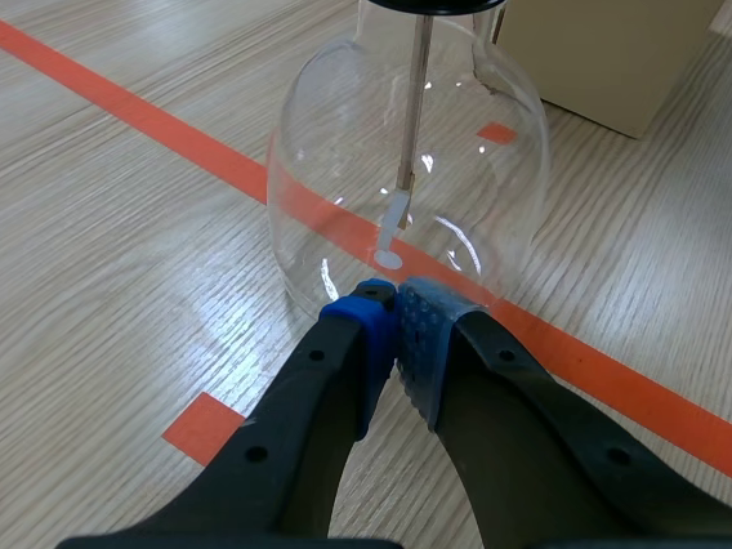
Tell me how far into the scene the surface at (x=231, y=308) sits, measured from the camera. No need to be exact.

It's about 198 mm away.

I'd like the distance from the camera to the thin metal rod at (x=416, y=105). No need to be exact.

The depth is 129 mm.

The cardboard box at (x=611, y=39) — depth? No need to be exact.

The camera is 259 mm from the cardboard box at (x=611, y=39).

